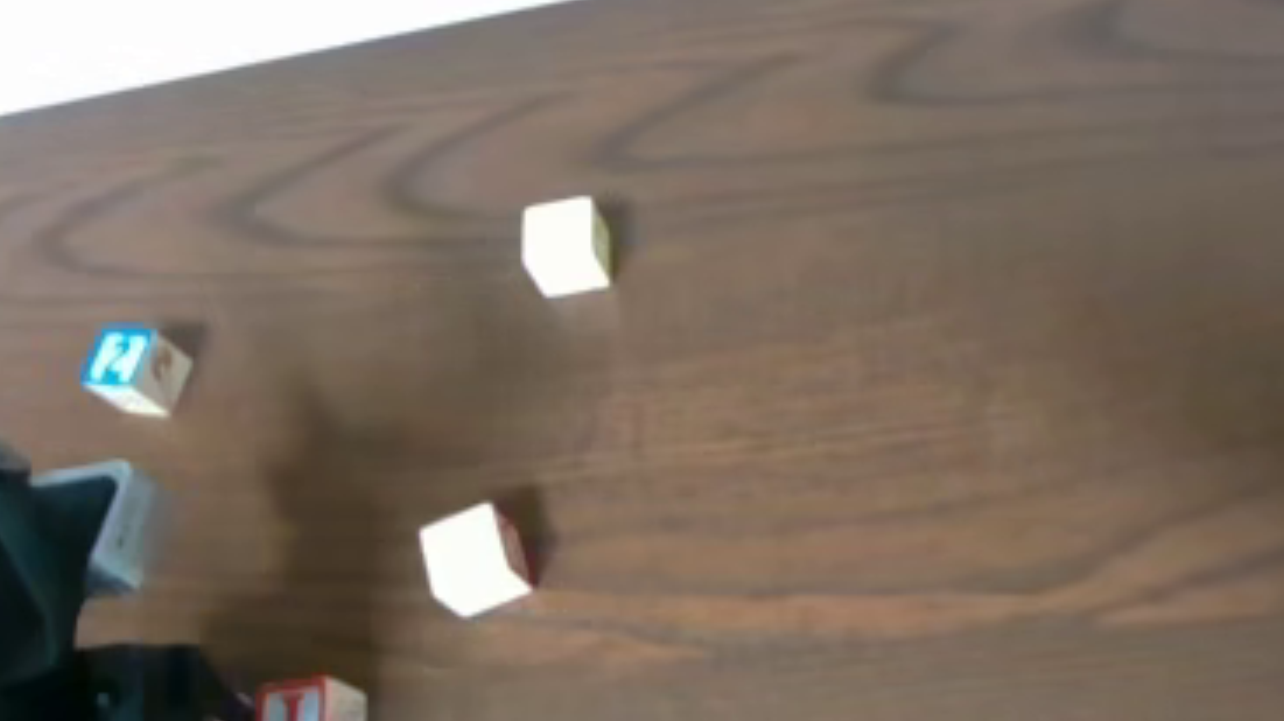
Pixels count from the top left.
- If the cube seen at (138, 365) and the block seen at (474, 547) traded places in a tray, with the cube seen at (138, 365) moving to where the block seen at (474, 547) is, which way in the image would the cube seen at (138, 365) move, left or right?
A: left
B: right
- B
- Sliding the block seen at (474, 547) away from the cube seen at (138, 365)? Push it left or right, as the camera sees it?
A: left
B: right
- B
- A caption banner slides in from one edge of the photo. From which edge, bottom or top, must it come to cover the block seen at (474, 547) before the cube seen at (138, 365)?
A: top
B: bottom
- B
